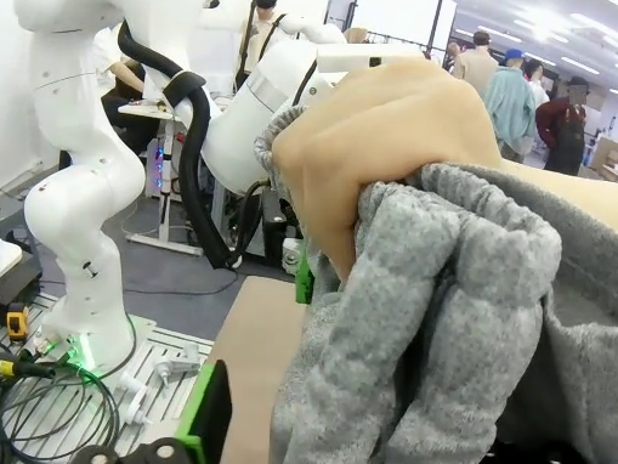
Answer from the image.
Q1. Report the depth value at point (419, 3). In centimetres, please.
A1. 412.9 cm

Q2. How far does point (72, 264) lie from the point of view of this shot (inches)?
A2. 25.0 in

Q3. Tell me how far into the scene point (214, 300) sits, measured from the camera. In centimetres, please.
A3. 233.2 cm

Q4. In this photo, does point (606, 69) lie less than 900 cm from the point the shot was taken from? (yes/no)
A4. Yes

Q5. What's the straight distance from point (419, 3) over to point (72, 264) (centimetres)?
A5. 455.2 cm

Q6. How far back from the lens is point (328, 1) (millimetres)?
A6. 3691 mm

